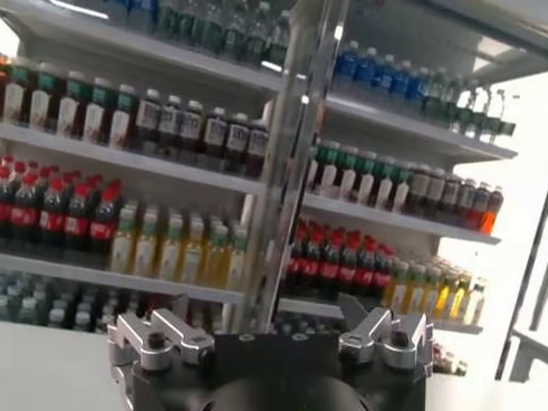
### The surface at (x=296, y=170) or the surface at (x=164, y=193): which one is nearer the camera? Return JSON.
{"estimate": "surface at (x=296, y=170)"}

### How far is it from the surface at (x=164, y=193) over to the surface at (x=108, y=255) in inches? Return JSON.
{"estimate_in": 13.4}

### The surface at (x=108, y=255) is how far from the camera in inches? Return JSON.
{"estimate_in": 42.1}

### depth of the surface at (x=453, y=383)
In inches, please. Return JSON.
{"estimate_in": 29.1}

